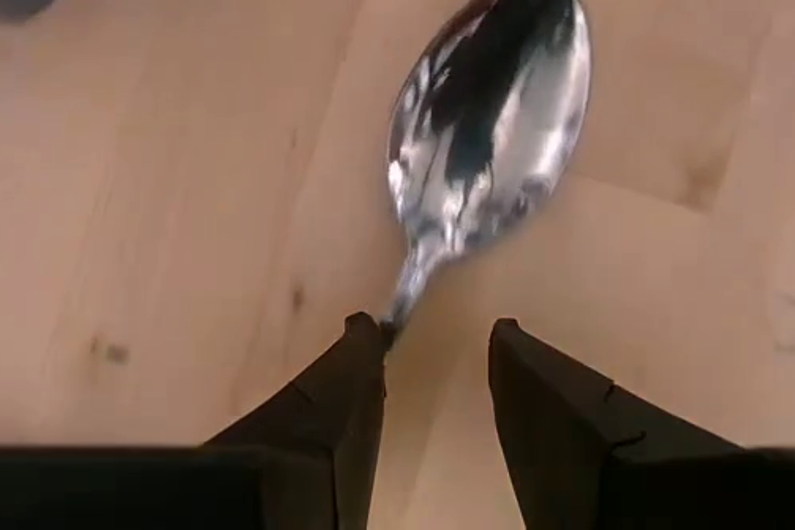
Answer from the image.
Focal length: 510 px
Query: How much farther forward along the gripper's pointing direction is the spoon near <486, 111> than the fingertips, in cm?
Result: Around 0.9 centimeters
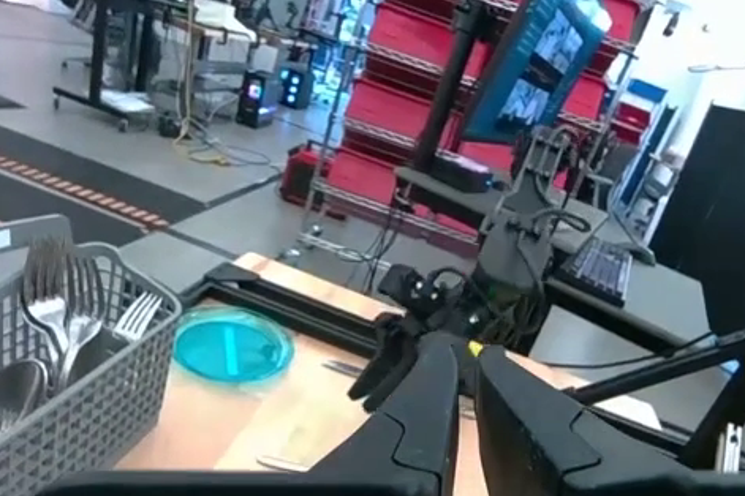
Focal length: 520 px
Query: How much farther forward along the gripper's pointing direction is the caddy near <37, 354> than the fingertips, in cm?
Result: Around 22.5 centimeters
